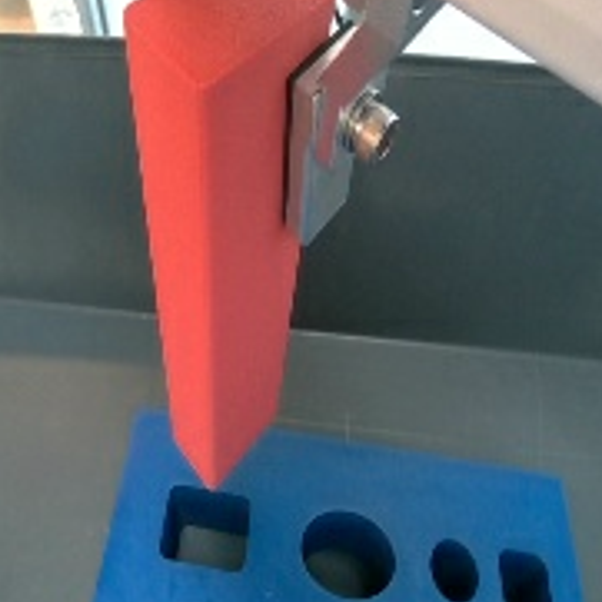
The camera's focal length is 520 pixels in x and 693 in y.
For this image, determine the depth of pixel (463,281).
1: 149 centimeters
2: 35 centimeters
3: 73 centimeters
2
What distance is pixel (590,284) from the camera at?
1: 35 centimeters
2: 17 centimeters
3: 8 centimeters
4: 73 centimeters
1
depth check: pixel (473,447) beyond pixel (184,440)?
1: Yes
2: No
1
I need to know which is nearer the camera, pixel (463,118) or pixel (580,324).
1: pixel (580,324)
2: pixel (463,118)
2
